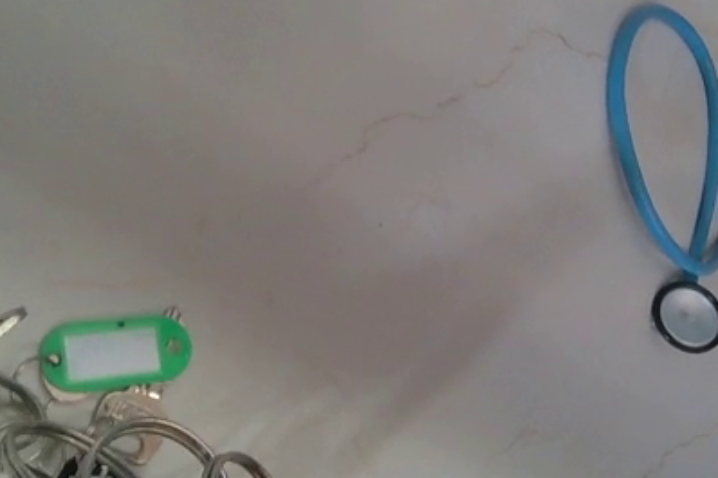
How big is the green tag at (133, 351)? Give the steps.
Real size ~ 4.9 cm
Edge pixels: (41, 361), (192, 346)
Size in pixels = sqrt((192 - 41)**2 + (361 - 346)**2) = 152 px
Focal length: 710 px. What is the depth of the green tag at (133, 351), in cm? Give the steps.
Distance = focal length * real size / size in pixels = 710 * 4.9 / 152 = 22.9 cm
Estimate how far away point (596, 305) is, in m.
0.393
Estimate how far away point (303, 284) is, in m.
0.275
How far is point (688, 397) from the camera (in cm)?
45.4
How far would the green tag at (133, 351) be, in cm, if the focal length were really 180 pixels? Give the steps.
Distance = focal length * real size / size in pixels = 180 * 4.9 / 152 = 5.8 cm
